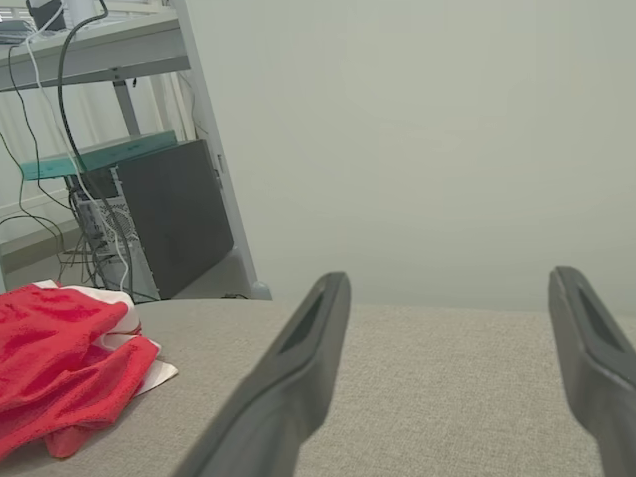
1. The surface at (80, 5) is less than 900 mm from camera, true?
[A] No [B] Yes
A
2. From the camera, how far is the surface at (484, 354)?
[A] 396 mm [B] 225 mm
A
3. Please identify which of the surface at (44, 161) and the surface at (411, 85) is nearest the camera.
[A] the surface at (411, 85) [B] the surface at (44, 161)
A
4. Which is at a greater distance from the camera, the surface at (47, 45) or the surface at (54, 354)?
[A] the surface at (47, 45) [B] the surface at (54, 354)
A
